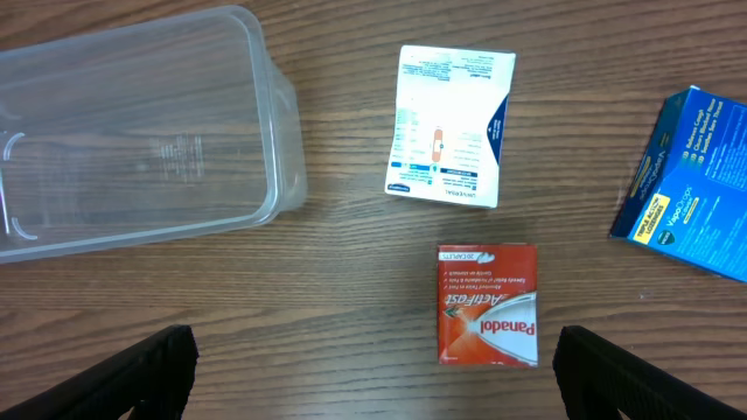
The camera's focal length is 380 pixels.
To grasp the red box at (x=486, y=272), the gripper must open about 6.7 centimetres.
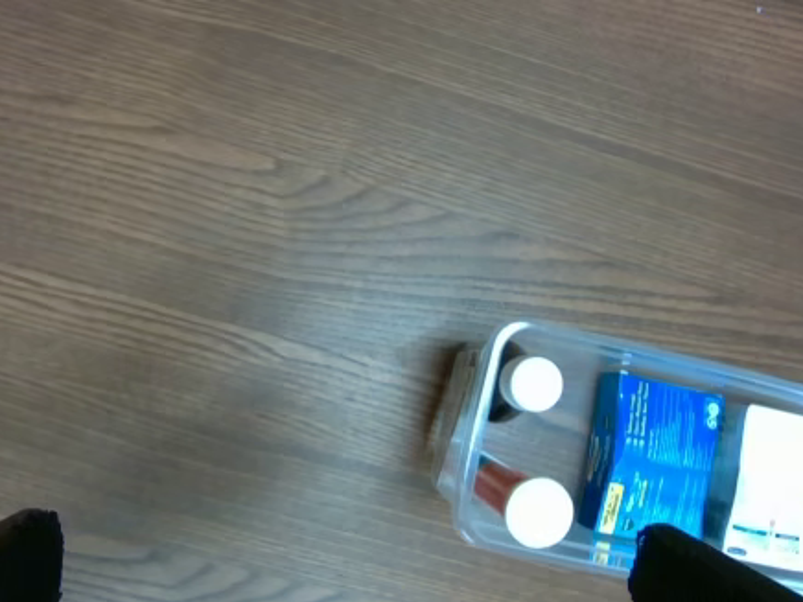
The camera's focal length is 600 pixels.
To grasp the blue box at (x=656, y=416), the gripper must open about 8.2 centimetres.
